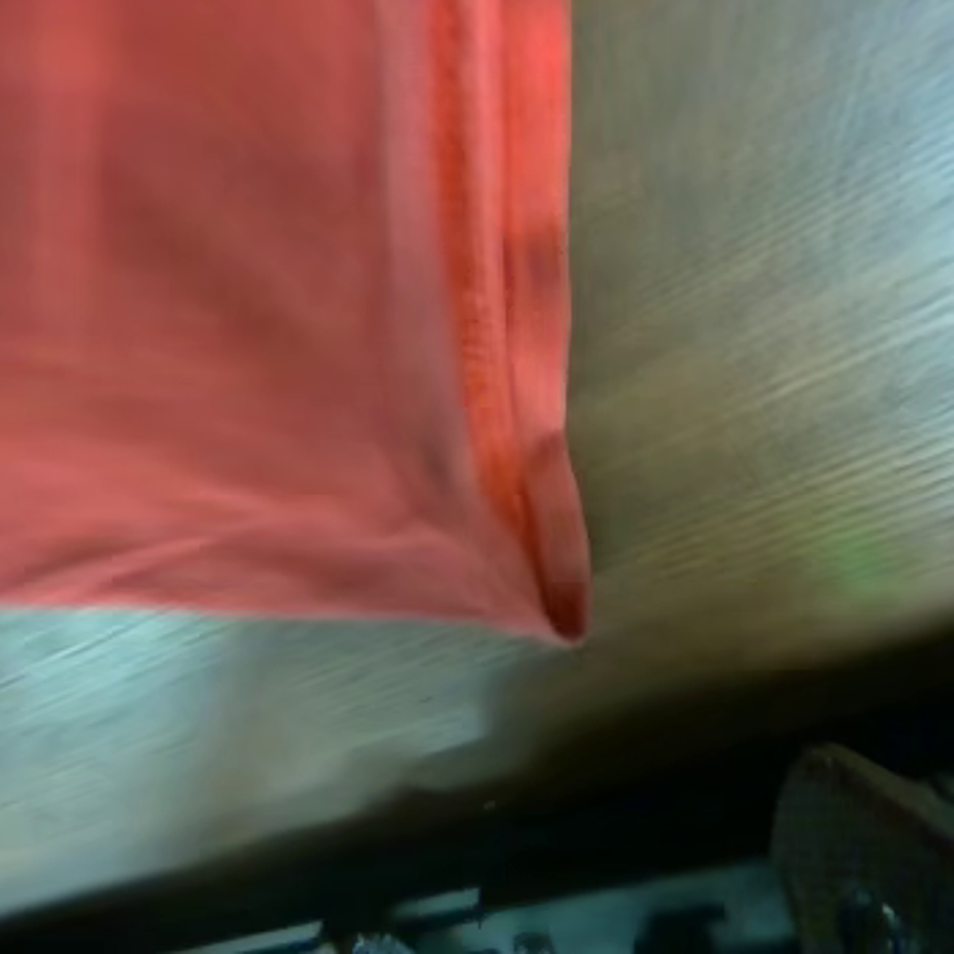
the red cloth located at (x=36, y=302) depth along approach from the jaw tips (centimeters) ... 7.8
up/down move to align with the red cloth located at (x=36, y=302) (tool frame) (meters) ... up by 0.032
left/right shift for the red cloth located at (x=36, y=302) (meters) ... left by 0.057
